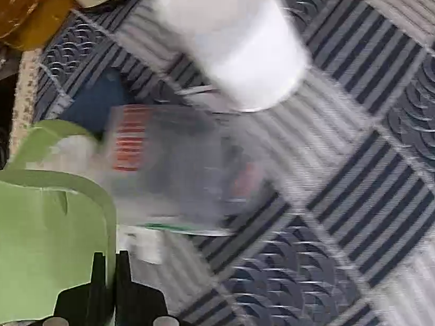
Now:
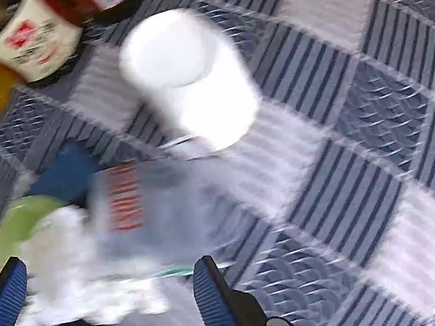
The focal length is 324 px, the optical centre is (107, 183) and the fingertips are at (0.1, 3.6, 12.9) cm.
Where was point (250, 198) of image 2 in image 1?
[275, 169]
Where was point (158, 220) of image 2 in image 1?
[158, 168]
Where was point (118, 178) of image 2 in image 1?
[129, 117]
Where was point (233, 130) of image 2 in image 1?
[268, 92]
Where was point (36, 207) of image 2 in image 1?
[52, 132]
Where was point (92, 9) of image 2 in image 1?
out of view
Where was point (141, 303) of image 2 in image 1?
[135, 248]
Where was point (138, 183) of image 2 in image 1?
[147, 125]
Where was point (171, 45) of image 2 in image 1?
out of view
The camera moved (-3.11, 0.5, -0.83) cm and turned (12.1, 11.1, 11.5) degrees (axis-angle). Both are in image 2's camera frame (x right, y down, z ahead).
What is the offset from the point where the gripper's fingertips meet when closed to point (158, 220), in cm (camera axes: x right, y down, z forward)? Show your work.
Match in image 1: (158, 168)
Lens distortion: small
With the camera's turn undone = (158, 168) rotated by (-12.1, -11.1, -11.5) degrees = (98, 233)
Shift in x = 98 - 158 = -60 px
Pixels from centre = 98 - 107 = -9 px
Depth = (focal length * move right - pixels from centre * move ahead) / shift = (324 * (-3.11) - (-9) * (-0.83)) / (-60) = (-1007.64 - 7.47) / (-60) = -1015.11 / (-60) = 16.9 cm
Right of the camera = (x - centre x) * depth / focal length = (158 - 107) * 16.9 / 324 = 2.7 cm
Down from the camera = (y - centre y) * depth / focal length = (220 - 183) * 16.9 / 324 = 1.9 cm
Offset = (right, down, depth) - fingertips = (2.7, 1.9, 16.9) - (0.1, 3.6, 12.9) = (2.6, -1.7, 4.0) cm
If I closed now, would that point be between the fingertips? no
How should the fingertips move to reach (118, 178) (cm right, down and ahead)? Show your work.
Match in image 1: (129, 117)
Lens distortion: small
With the camera's turn undone = (129, 117) rotated by (-12.1, -11.1, -11.5) degrees = (60, 189)
Shift in x = 60 - 118 = -58 px
Pixels from centre = 60 - 107 = -47 px
Depth = (focal length * move right - pixels from centre * move ahead) / shift = (324 * (-3.11) - (-47) * (-0.83)) / (-58) = (-1007.64 - 39.01) / (-58) = -1046.65 / (-58) = 18.0 cm
Right of the camera = (x - centre x) * depth / focal length = (118 - 107) * 18.0 / 324 = 0.6 cm
Down from the camera = (y - centre y) * depth / focal length = (178 - 183) * 18.0 / 324 = -0.3 cm
Offset = (right, down, depth) - fingertips = (0.6, -0.3, 18.0) - (0.1, 3.6, 12.9) = (0.5, -3.9, 5.1) cm
If I closed now, would that point be between the fingertips? no
